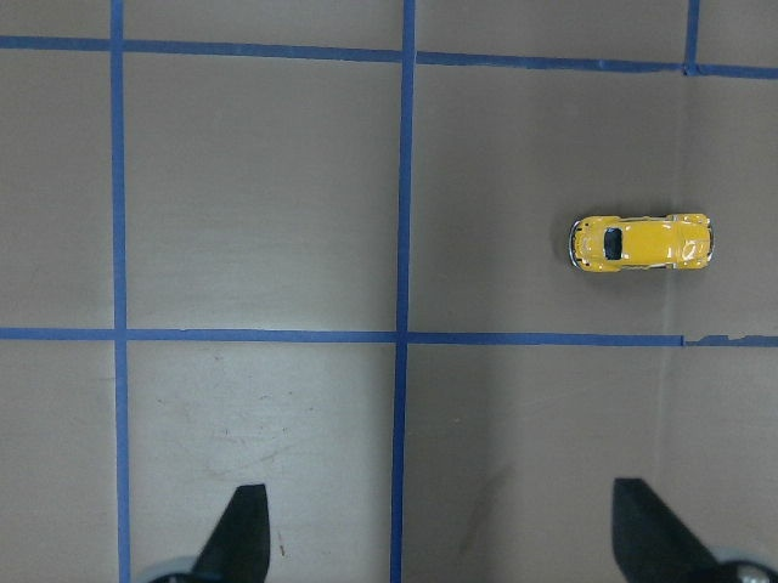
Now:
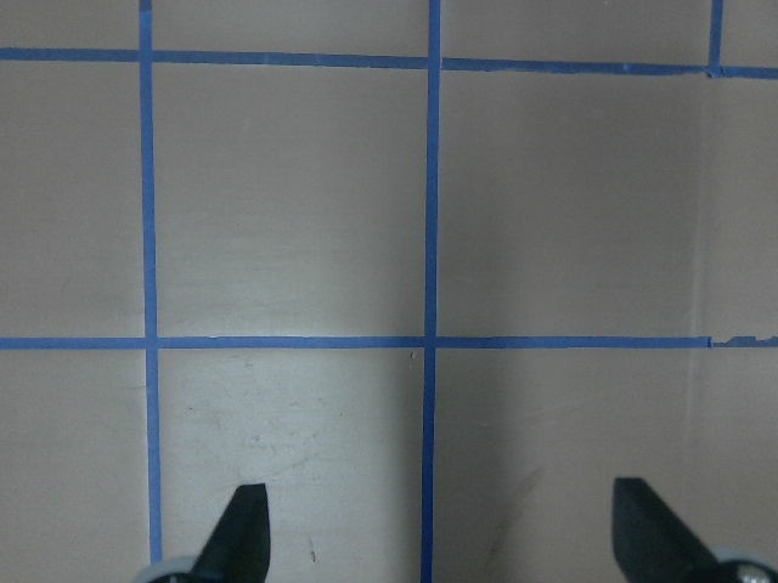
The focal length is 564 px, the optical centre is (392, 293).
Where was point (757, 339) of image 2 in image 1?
[730, 338]
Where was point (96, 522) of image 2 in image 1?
[64, 514]
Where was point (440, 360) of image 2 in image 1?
[412, 355]
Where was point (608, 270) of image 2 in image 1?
[581, 267]
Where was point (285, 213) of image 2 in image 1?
[256, 205]
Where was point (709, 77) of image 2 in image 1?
[685, 74]
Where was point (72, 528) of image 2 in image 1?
[39, 520]
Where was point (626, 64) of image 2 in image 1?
[602, 61]
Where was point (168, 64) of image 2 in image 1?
[139, 54]
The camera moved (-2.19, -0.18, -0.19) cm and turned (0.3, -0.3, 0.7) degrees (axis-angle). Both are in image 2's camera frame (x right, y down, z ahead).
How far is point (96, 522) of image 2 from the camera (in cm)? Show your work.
Match in image 1: (64, 514)
Lens distortion: small
With the camera's turn undone = (64, 514) rotated by (-0.3, 0.3, -0.7) degrees = (70, 521)
Shift in x = 70 - 96 = -26 px
Pixels from centre = 70 - 392 = -322 px
Depth = (focal length * move right - pixels from centre * move ahead) / shift = (564 * (-2.19) - (-322) * (-0.19)) / (-26) = (-1235.16 - 61.18) / (-26) = -1296.34 / (-26) = 49.9 cm
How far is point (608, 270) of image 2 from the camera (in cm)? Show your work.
Match in image 1: (581, 267)
Lens distortion: small
With the camera's turn undone = (581, 267) rotated by (-0.3, 0.3, -0.7) degrees = (584, 268)
Shift in x = 584 - 608 = -24 px
Pixels from centre = 584 - 392 = 192 px
Depth = (focal length * move right - pixels from centre * move ahead) / shift = (564 * (-2.19) - 192 * (-0.19)) / (-24) = (-1235.16 - (-36.48)) / (-24) = -1198.68 / (-24) = 49.9 cm
